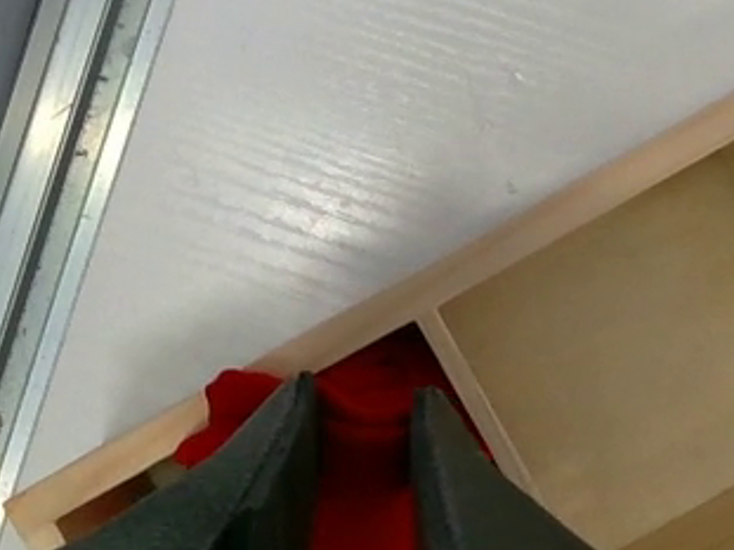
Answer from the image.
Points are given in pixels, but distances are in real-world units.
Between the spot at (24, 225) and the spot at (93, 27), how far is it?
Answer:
About 51mm, straight-line.
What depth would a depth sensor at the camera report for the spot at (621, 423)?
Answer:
Its depth is about 203mm.
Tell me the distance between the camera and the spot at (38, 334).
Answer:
About 227mm.
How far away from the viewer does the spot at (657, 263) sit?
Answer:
202mm, roughly.
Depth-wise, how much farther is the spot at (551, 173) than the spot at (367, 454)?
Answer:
That's about 56mm.
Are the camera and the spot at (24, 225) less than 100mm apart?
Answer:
no
